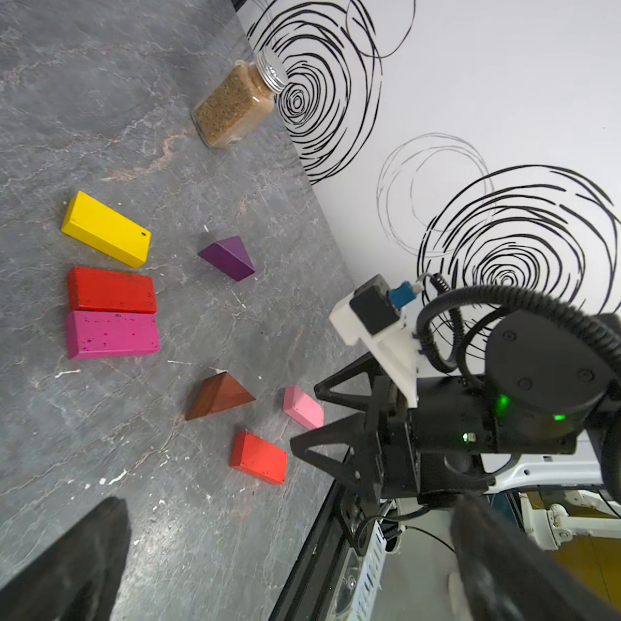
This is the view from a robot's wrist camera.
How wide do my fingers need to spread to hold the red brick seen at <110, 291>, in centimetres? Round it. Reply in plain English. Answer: The span of the red brick seen at <110, 291> from edge to edge is 3 centimetres.
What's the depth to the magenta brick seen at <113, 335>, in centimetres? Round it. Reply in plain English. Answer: The distance from the camera to the magenta brick seen at <113, 335> is 25 centimetres.
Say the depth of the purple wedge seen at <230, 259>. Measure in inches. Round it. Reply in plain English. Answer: The z-distance from the camera to the purple wedge seen at <230, 259> is 14 inches.
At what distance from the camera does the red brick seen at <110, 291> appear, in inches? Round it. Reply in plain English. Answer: The camera sees the red brick seen at <110, 291> at a depth of 10 inches.
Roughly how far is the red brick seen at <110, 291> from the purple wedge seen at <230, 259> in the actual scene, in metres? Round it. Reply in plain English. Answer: The distance of the red brick seen at <110, 291> from the purple wedge seen at <230, 259> is about 0.14 metres.
